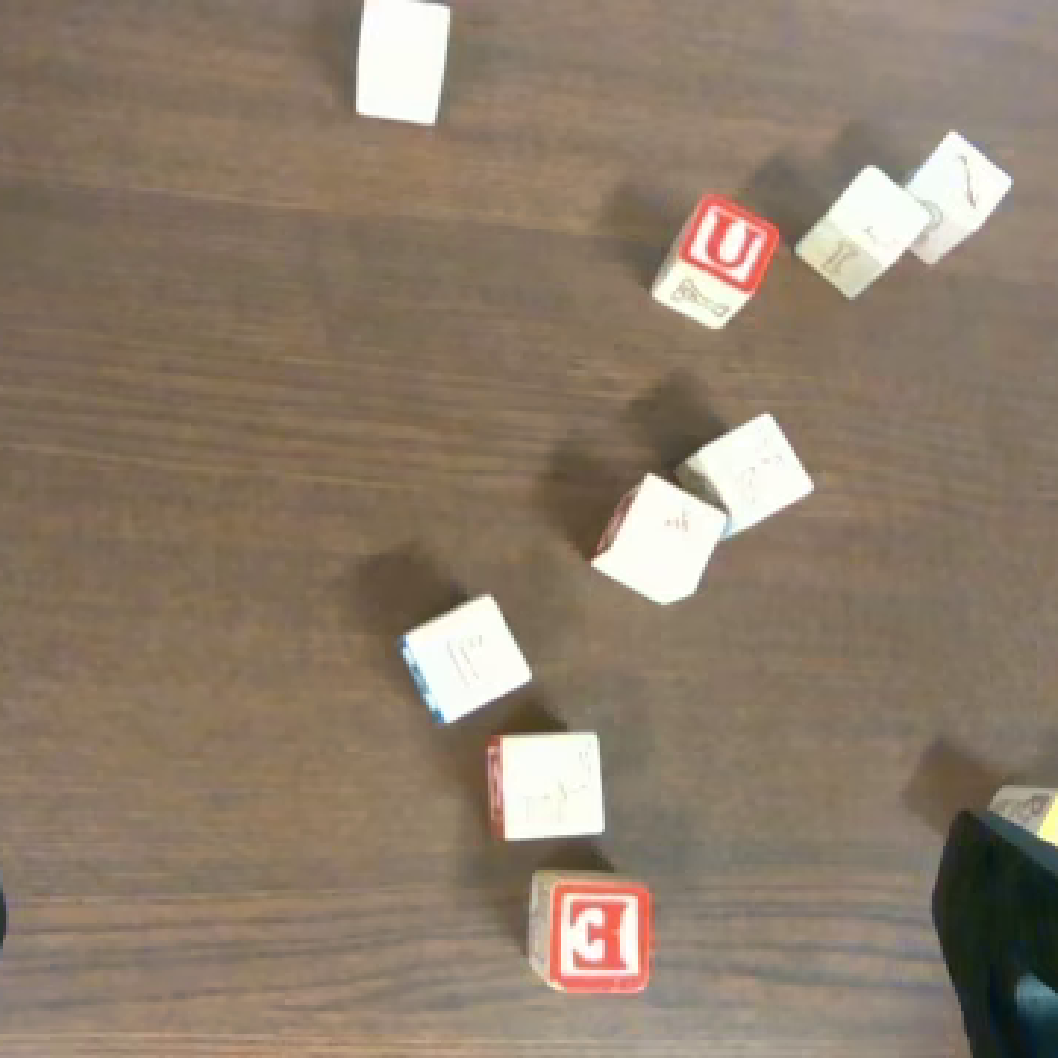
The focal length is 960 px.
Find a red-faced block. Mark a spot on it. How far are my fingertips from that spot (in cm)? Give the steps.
Where the fingertips would meet: pixel (466, 869), depth ≈ 9.5 cm
Red-faced block: pixel (595, 938), depth ≈ 28.2 cm
Ahead = object depth - fingertip depth = 28.2 - 9.5 = 18.7 cm
Right of the fingertips ≈ 3.6 cm
Down from the fingertips ≈ 8.7 cm
Distance = √(ahead² + right² + down²) = √(18.7² + 3.6² + 8.7²) = 20.9 cm
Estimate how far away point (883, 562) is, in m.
0.35
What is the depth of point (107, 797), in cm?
30.0
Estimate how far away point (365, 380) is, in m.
0.34
